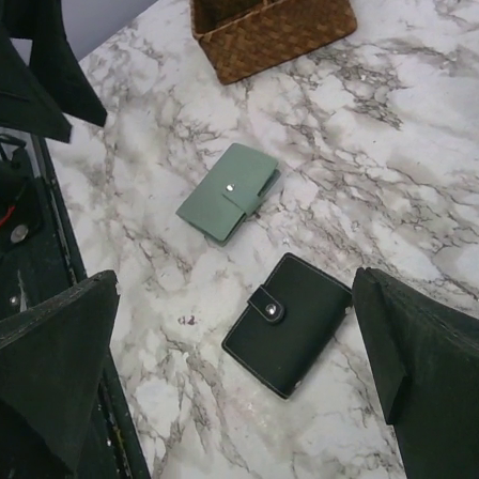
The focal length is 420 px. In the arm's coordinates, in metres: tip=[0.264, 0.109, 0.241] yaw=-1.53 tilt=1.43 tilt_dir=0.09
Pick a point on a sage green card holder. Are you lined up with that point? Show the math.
Sage green card holder: at (235, 185)
Going straight down, the gripper lands at: (348, 390)
Gap right in the picture ≈ -0.090 m
Gap up in the picture ≈ 0.209 m
Picture right, in the arm's axes = (cos(yaw), sin(yaw)) = (cos(-1.53), sin(-1.53)) = (0.041, -0.999)
Picture up, in the arm's axes = (-sin(yaw), cos(yaw)) = (0.999, 0.041)
Move = gap right * picture right + gap up * picture up = -0.090 * (0.041, -0.999) + 0.209 * (0.999, 0.041) = (0.205, 0.098) m
Goal = tip + move = (0.264, 0.109) + (0.205, 0.098) = (0.469, 0.207) m
Length of the move = sqrt(0.205^2 + 0.098^2) = 0.227 m
Lined up (within 0.02 m)? 0.227 >= 0.02, so no
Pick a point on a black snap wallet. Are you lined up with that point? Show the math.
Black snap wallet: at (295, 312)
Going straight down, the gripper lands at: (348, 390)
Gap right in the picture ≈ -0.033 m
Gap up in the picture ≈ 0.060 m
Picture right, in the arm's axes = (cos(yaw), sin(yaw)) = (cos(-1.53), sin(-1.53)) = (0.041, -0.999)
Picture up, in the arm's axes = (-sin(yaw), cos(yaw)) = (0.999, 0.041)
Move = gap right * picture right + gap up * picture up = -0.033 * (0.041, -0.999) + 0.060 * (0.999, 0.041) = (0.059, 0.035) m
Goal = tip + move = (0.264, 0.109) + (0.059, 0.035) = (0.323, 0.144) m
Length of the move = sqrt(0.059^2 + 0.035^2) = 0.069 m
Lined up (within 0.02 m)? 0.069 >= 0.02, so no
